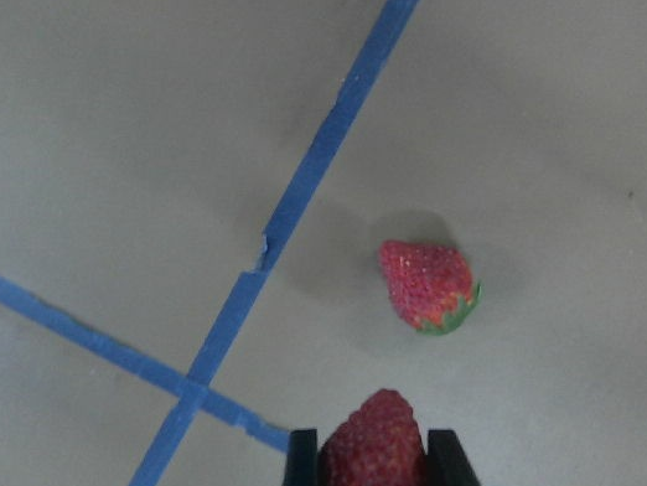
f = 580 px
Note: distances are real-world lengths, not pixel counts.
Find the distance between pixel (189, 432) and pixel (164, 179). ~10.1 cm.
Quick one: depth of pixel (98, 244)? ~22.0 cm.
Pixel (98, 244) from pixel (578, 316), distance? ~18.5 cm.
What's the straight distance from pixel (289, 260) over to pixel (35, 453)? ~13.1 cm.
What's the range from the camera to pixel (189, 432)? ~22.9 cm.
From this vantage point, how far off is pixel (284, 315)? ~22.2 cm.
the depth at pixel (578, 316)? ~21.9 cm.
Camera distance of pixel (289, 260)? ~21.9 cm.
